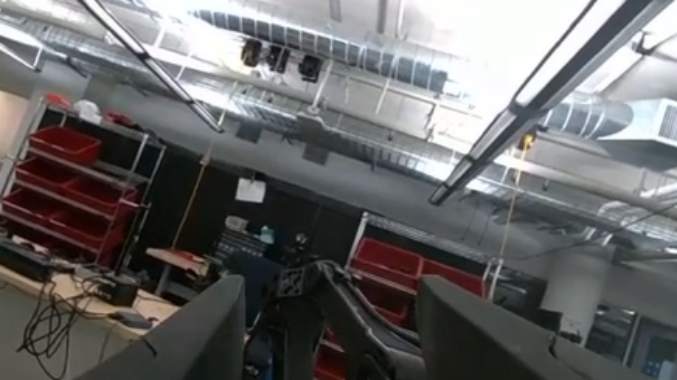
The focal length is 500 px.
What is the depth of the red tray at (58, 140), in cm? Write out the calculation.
Physical span ≈ 67.9 cm
Edge pixels: (34, 133), (98, 154)
Span in pixels = √((98 - 34)² + (154 - 133)²) = 67 px
Depth = focal length × physical span / span in pixels = 500 × 67.9 / 67 = 506.7 cm
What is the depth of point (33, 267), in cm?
203.1
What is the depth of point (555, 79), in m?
2.19
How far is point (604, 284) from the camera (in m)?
4.71
